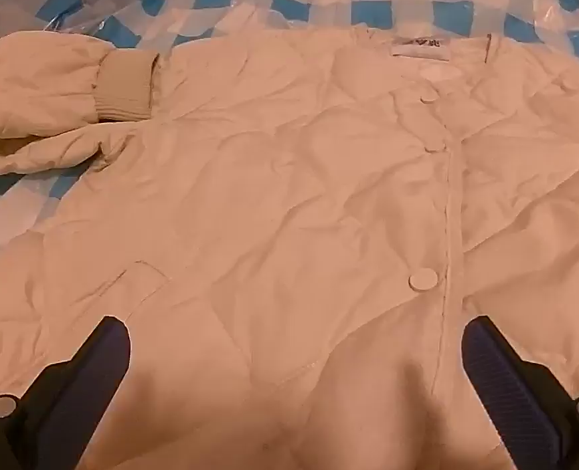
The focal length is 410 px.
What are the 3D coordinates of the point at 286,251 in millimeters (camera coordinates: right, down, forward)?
(-1, 9, 219)

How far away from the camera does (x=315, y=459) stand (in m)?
0.140

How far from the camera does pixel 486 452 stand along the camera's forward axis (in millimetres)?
130

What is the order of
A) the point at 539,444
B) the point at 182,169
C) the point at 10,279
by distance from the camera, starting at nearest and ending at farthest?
the point at 539,444 < the point at 10,279 < the point at 182,169

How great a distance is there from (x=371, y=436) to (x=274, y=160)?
0.619 ft

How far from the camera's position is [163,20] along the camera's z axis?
0.471 meters

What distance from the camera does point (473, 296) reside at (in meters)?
0.185

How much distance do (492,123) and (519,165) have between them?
0.074m

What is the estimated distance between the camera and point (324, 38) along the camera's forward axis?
422mm

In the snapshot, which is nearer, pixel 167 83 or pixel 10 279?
pixel 10 279

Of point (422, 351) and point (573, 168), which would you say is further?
point (573, 168)

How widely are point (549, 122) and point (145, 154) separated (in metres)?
0.335

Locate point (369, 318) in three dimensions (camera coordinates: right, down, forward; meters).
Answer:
(0.037, 0.039, 0.188)

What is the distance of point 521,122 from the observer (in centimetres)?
30.6

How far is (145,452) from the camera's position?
0.151 metres

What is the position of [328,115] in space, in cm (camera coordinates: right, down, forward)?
(3.1, -9.4, 31.8)

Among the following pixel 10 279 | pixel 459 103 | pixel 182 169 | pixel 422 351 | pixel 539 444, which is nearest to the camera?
pixel 539 444

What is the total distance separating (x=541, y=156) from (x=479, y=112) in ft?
0.280

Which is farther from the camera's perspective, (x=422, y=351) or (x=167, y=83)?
(x=167, y=83)

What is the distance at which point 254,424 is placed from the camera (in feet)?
0.511

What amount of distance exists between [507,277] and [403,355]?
0.225ft

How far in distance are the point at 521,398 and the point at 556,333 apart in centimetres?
10.1

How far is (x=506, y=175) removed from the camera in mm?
246
